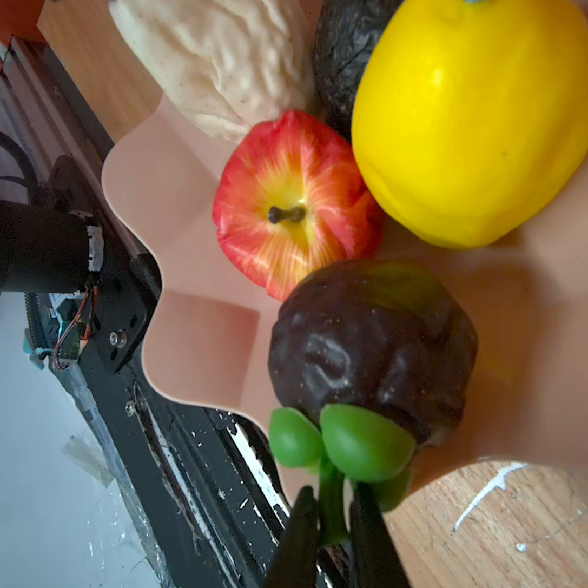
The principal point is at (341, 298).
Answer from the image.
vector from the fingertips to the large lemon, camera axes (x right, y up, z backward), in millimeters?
34, 89, 12
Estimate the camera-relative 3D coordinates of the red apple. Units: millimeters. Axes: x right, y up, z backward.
-13, 29, -127
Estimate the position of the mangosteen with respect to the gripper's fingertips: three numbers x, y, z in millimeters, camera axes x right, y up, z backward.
10, 39, 7
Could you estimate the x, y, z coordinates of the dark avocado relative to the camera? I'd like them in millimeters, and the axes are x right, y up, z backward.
2, 83, -131
